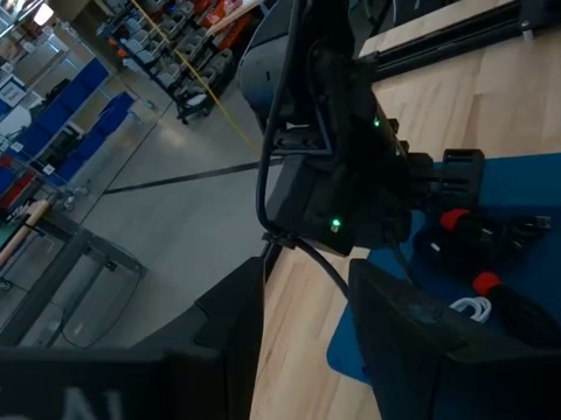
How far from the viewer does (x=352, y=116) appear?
26.8 cm

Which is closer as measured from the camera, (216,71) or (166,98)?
(216,71)

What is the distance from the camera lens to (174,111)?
5.011 metres

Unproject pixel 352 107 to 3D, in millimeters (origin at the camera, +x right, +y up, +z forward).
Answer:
(50, 72, 268)

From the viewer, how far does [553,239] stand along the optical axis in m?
0.366

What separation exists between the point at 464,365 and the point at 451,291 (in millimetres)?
379

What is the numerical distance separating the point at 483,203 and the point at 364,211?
194 millimetres

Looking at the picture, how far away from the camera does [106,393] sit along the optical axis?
3.4cm

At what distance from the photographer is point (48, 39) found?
4818 mm

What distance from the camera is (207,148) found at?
355.0cm

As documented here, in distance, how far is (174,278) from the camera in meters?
2.437

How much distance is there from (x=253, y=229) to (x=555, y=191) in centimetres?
194.1

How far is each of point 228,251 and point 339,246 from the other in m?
2.021

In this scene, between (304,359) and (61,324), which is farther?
(61,324)

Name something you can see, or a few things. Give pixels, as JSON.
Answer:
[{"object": "white-grey coil", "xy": [471, 309]}]

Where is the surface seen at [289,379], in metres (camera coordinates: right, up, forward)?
(0.010, -0.205, 0.453)

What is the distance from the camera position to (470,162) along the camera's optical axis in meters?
0.335

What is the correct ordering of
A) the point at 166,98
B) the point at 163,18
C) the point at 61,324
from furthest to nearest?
1. the point at 166,98
2. the point at 163,18
3. the point at 61,324
